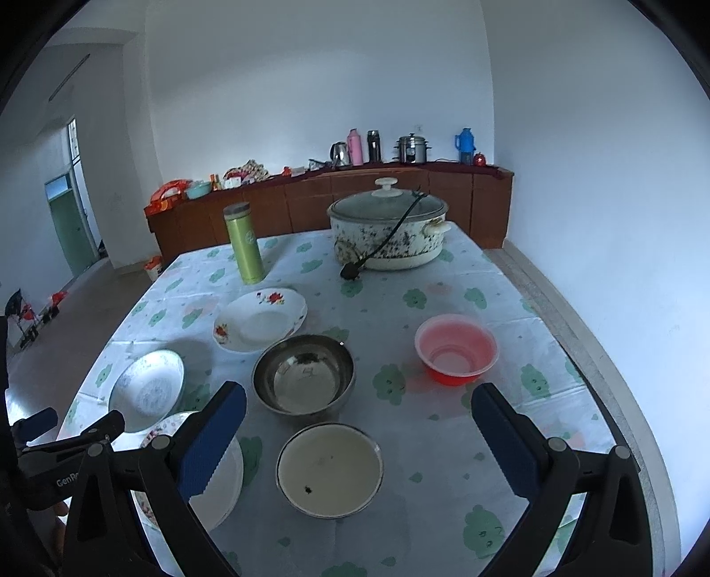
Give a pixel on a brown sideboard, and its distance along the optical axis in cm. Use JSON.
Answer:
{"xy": [309, 206], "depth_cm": 225.8}

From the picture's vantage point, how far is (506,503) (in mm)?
204

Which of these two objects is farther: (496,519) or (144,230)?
(144,230)

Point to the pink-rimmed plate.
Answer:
(222, 471)

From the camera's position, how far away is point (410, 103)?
2021 millimetres

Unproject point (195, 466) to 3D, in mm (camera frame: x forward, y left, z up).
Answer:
(62, 50, -50)

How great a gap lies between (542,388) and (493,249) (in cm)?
245.1

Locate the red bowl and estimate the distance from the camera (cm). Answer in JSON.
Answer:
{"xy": [456, 349], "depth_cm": 39.4}

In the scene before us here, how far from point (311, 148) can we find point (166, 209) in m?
1.57

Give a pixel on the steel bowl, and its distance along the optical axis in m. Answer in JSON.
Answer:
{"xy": [304, 374], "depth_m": 0.355}

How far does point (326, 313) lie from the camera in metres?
0.50

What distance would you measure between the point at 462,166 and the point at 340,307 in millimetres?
2314

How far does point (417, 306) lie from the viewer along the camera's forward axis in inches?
19.50

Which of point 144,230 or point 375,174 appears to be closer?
point 375,174

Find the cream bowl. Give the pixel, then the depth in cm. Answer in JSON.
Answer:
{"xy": [329, 471], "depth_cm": 26.5}

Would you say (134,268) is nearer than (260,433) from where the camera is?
No

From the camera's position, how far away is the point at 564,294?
155.1 cm

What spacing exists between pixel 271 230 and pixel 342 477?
242.6cm

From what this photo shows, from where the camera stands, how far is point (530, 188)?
1.78m

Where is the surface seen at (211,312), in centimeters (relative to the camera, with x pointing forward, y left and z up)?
(53.4, 32.1, -1.4)

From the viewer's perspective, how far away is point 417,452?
0.909 feet

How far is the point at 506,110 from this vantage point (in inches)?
69.08
